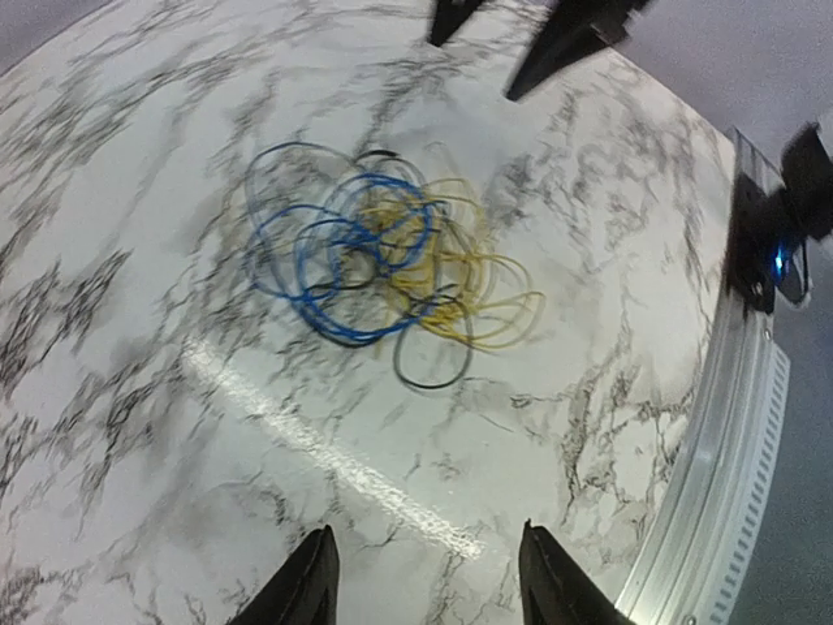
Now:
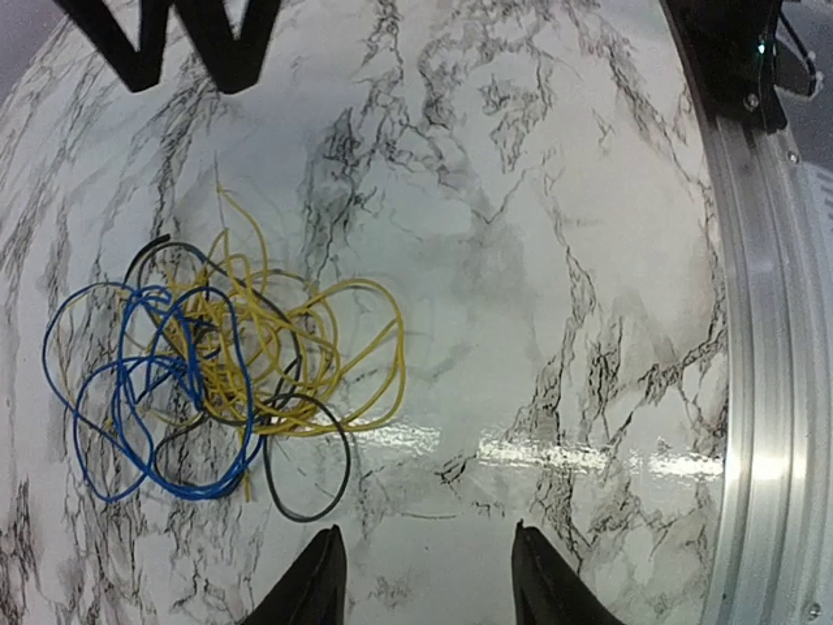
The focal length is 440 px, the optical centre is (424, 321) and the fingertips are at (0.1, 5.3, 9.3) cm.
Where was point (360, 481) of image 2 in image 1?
[462, 380]
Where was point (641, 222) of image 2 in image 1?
[667, 319]
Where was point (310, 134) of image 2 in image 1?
[499, 154]
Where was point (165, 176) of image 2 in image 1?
[383, 111]
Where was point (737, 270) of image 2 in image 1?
[708, 376]
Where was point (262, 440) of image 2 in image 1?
[404, 322]
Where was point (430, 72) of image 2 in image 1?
[583, 163]
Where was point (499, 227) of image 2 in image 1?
[593, 278]
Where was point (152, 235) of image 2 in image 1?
[360, 144]
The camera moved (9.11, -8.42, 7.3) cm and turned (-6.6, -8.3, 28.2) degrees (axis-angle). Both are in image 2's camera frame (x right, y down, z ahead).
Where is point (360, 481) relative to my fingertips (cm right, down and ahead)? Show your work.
In image 1: (462, 380)
Lens distortion: small
Without the rotation = (462, 380) rotated by (6.6, 8.3, -28.2) degrees = (536, 291)
Shift in y = 291 − 481 = -190 px
Pixels from centre = 291 − 321 = -30 px
Depth = (focal length × move down − pixels from centre × move ahead) / shift = (440 × (-8.42) − (-30) × 7.3) / (-190) = (-3704.8 − (-219)) / (-190) = -3485.8 / (-190) = 18.3 cm
Right of the camera ≈ -2.8 cm
Down from the camera ≈ 7.0 cm
Offset = (right, down, depth) − fingertips = (-2.8, 7.0, 18.3) − (0.1, 5.3, 9.3) = (-2.9, 1.7, 9.0) cm
Between the fingers? no
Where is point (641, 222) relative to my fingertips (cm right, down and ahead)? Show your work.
In image 1: (667, 319)
Lens distortion: too large to triangulate
Depth ≈ 20.0 cm
Right of the camera ≈ 10.9 cm
Down from the camera ≈ -5.0 cm
Offset = (right, down, depth) − fingertips = (10.9, -5.0, 20.0) − (0.1, 5.3, 9.3) = (10.8, -10.3, 10.7) cm
Between the fingers? no
